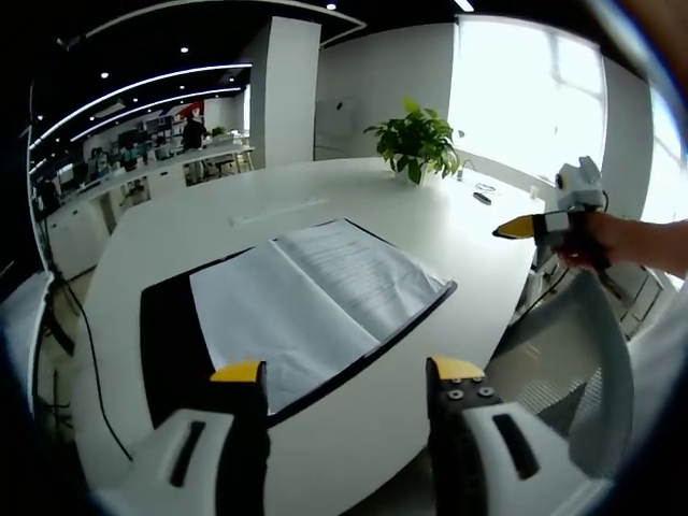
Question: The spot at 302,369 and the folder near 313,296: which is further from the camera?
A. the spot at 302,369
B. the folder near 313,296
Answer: B

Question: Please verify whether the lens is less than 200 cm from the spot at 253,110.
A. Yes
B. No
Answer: B

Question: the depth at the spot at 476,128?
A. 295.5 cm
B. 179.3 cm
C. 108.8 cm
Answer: B

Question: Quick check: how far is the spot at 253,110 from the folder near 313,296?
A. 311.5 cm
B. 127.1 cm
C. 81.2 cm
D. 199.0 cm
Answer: A

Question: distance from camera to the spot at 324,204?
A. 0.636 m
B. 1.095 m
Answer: A

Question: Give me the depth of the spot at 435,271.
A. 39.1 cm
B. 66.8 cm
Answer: A

